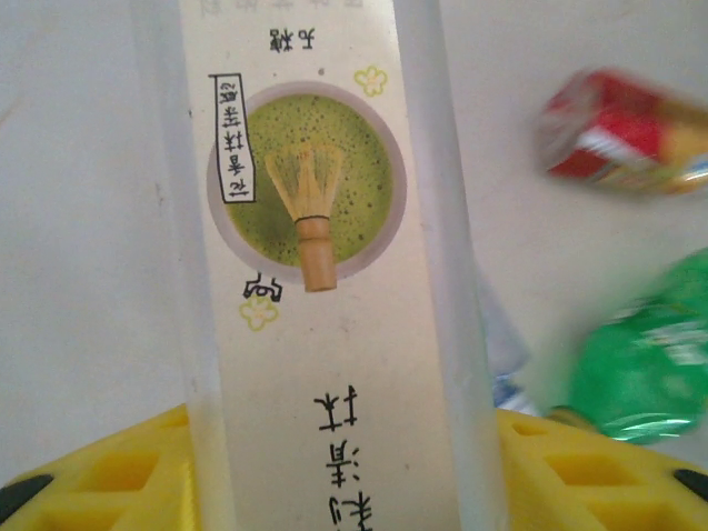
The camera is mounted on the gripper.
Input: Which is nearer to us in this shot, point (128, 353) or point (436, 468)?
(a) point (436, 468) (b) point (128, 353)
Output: (a) point (436, 468)
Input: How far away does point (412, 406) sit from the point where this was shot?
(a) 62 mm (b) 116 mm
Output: (a) 62 mm
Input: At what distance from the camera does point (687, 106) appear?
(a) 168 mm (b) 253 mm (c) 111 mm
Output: (b) 253 mm
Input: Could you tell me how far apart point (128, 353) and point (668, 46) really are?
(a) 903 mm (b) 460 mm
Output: (b) 460 mm
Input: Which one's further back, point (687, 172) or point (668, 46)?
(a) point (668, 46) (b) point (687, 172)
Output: (a) point (668, 46)
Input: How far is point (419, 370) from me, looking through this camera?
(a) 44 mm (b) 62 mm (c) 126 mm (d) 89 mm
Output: (b) 62 mm
